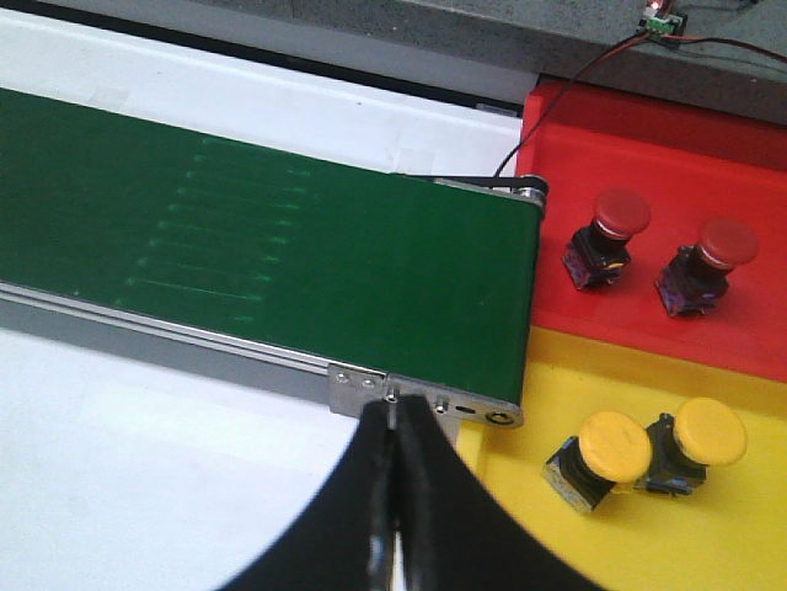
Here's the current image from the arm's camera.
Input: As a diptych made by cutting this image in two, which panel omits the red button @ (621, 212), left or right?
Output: Left
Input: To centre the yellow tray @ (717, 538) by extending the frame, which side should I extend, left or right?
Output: Right
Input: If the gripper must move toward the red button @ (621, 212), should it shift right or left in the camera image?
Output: Right
